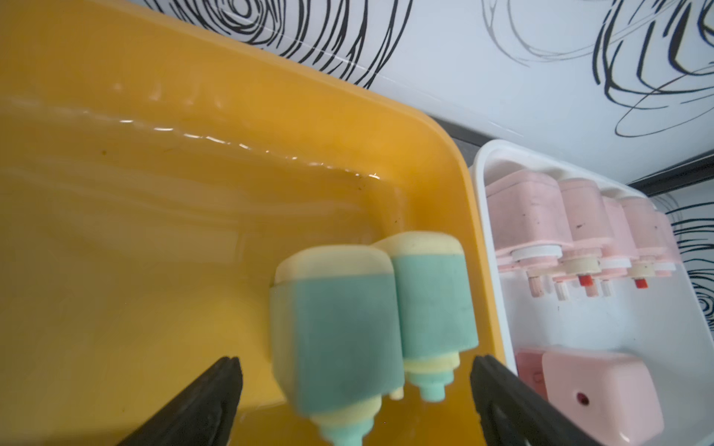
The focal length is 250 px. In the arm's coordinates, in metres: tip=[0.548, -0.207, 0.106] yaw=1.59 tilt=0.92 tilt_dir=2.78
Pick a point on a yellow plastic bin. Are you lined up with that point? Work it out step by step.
Yellow plastic bin: at (192, 158)
Spot straight below the gripper: (344, 363)
Error right in the image ≈ -0.084 m
Error up in the image ≈ 0.117 m
Image right, in the arm's axes = (cos(yaw), sin(yaw)) = (cos(1.59), sin(1.59)) = (-0.019, 1.000)
Image up, in the arm's axes = (-sin(yaw), cos(yaw)) = (-1.000, -0.019)
Move = error right · image right + error up · image up = -0.084 · (-0.019, 1.000) + 0.117 · (-1.000, -0.019) = (-0.115, -0.086) m
Goal = tip + move = (0.548, -0.207) + (-0.115, -0.086) = (0.433, -0.293) m
Distance to move = √((-0.115)² + (-0.086)²) = 0.144 m
Lined up (within 0.02 m)? 0.144 ≥ 0.02, so no
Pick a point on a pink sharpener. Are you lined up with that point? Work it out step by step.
Pink sharpener: at (598, 386)
Spot straight below the gripper: (344, 363)
Error right in the image ≈ 0.208 m
Error up in the image ≈ -0.027 m
Image right, in the arm's axes = (cos(yaw), sin(yaw)) = (cos(1.59), sin(1.59)) = (-0.019, 1.000)
Image up, in the arm's axes = (-sin(yaw), cos(yaw)) = (-1.000, -0.019)
Move = error right · image right + error up · image up = 0.208 · (-0.019, 1.000) + (-0.027) · (-1.000, -0.019) = (0.023, 0.209) m
Goal = tip + move = (0.548, -0.207) + (0.023, 0.209) = (0.571, 0.002) m
Distance to move = √(0.023² + 0.209²) = 0.210 m
Lined up (within 0.02 m)? 0.210 ≥ 0.02, so no
